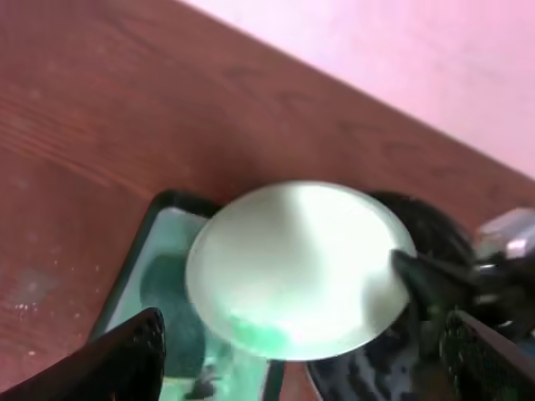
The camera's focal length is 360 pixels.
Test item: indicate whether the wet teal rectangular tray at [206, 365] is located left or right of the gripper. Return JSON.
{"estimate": "left"}
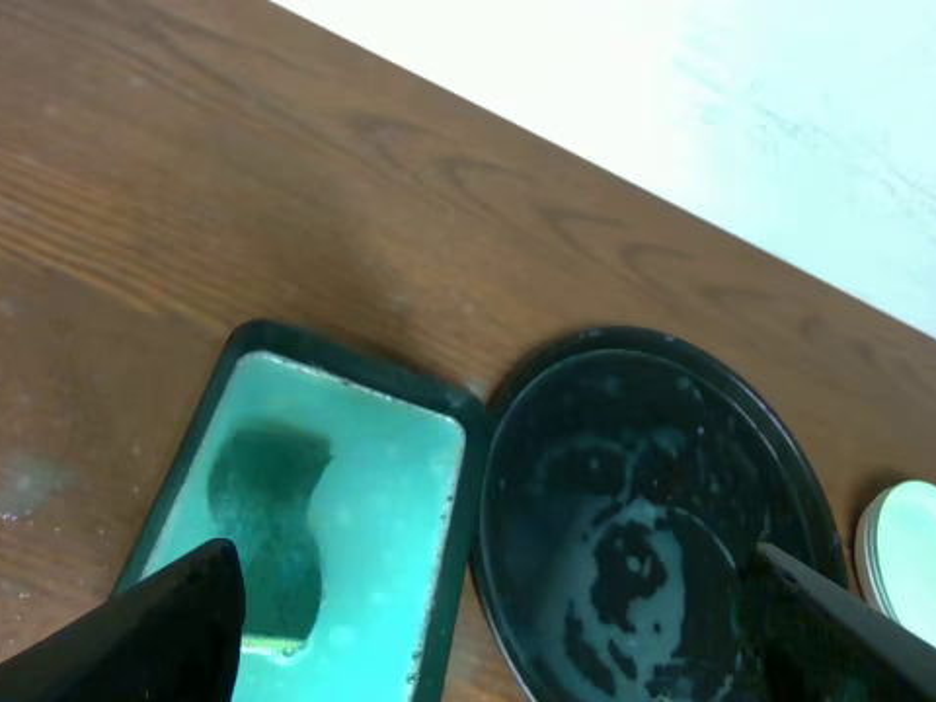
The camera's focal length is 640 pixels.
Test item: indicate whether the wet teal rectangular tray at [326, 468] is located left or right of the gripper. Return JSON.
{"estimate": "left"}
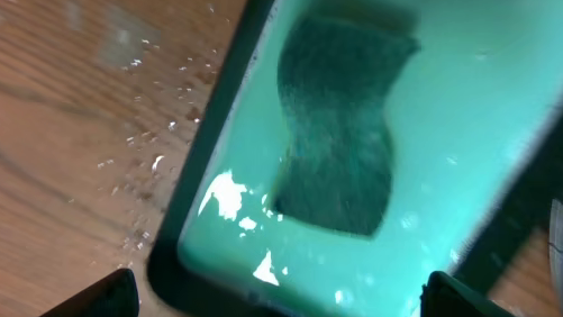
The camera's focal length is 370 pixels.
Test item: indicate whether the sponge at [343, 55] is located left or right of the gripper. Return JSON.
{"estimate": "right"}
